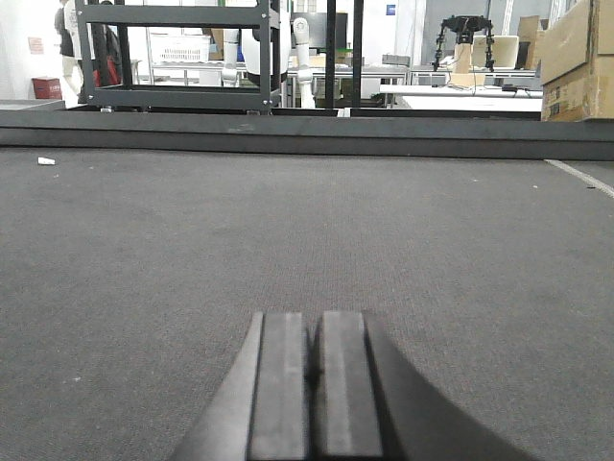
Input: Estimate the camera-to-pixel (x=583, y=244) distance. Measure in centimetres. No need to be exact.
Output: 56 centimetres
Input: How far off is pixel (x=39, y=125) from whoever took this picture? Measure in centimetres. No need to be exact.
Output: 103 centimetres
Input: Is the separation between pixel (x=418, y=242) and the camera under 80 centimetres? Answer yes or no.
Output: yes
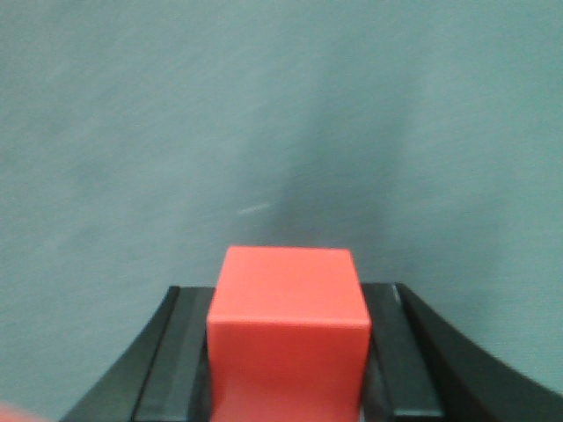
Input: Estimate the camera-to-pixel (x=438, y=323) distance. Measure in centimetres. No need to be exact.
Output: 9 centimetres
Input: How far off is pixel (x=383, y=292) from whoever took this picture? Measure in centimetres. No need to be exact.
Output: 11 centimetres
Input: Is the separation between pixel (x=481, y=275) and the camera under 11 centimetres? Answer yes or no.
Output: no
